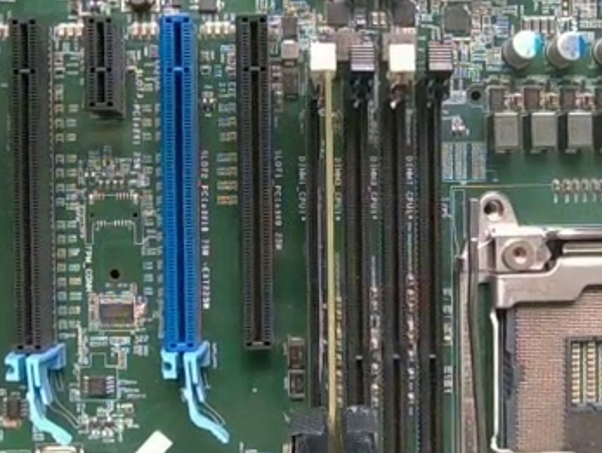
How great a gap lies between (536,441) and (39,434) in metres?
0.140

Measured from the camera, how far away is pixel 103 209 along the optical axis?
0.191 metres

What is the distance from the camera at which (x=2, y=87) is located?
188mm

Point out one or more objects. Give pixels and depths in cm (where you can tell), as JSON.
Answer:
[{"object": "ram", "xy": [330, 254]}, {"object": "open processor socket", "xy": [595, 346], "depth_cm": 19.7}]

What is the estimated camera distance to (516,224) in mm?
195

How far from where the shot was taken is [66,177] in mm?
190

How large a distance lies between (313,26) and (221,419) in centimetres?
11.4

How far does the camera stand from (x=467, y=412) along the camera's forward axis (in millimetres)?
195

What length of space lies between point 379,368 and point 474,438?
34mm

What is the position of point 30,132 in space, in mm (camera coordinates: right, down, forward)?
(-73, -25, 182)

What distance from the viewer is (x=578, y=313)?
19.5cm

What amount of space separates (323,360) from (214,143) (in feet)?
0.224

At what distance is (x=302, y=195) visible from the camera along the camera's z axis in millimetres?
193

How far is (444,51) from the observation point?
0.175 metres

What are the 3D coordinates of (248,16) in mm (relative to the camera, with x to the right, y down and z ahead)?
(-14, -56, 181)
